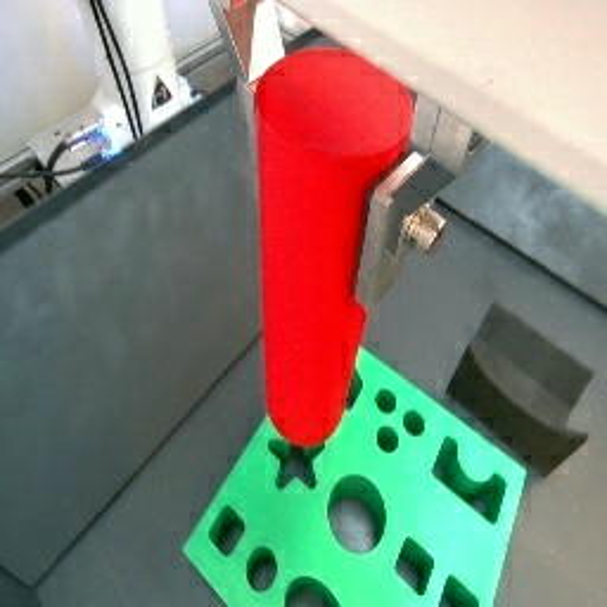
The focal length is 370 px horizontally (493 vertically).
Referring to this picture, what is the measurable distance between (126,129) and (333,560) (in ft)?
1.728

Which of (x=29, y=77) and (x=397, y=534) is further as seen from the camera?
(x=29, y=77)

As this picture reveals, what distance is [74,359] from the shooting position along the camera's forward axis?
1.189 feet

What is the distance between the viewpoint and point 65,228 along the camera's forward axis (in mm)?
358

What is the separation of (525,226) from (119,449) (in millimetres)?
577

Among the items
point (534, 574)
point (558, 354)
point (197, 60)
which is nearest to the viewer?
point (534, 574)

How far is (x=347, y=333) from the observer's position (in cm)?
17.4

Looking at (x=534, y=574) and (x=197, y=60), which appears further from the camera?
(x=197, y=60)

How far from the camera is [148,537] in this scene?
372 millimetres

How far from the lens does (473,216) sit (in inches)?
22.45

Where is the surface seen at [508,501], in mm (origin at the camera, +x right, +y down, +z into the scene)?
(195, 134, 337)

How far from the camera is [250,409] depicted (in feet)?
1.436

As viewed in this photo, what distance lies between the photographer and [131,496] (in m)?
0.390

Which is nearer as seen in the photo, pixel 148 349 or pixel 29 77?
pixel 148 349

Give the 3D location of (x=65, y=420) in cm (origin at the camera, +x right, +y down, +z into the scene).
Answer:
(-22.5, 8.4, 35.8)

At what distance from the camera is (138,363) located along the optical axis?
0.398 m

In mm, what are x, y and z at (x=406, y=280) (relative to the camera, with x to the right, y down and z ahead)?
(157, -27, 528)

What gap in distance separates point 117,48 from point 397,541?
557 millimetres

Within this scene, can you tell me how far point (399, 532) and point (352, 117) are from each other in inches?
11.53

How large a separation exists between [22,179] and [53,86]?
0.786 feet

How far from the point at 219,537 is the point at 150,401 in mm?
133

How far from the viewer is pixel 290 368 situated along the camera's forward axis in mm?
187

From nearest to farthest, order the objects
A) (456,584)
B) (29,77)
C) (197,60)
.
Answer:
1. (456,584)
2. (29,77)
3. (197,60)
